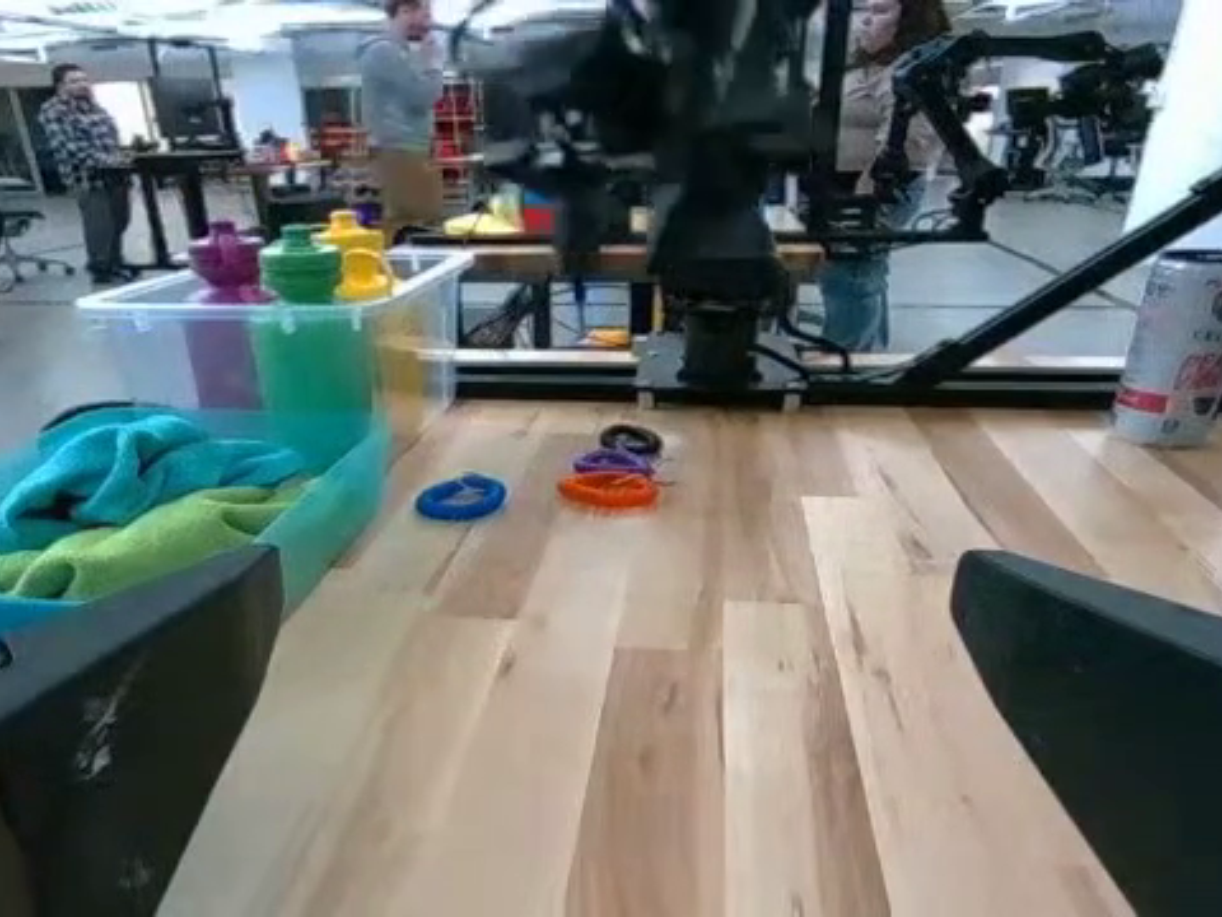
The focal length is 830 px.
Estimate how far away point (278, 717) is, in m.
0.381
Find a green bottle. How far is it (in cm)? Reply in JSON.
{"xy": [311, 334], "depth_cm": 57.6}
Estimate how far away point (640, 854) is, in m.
0.302
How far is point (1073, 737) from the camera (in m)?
0.083
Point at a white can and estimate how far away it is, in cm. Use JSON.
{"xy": [1200, 296], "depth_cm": 61.4}
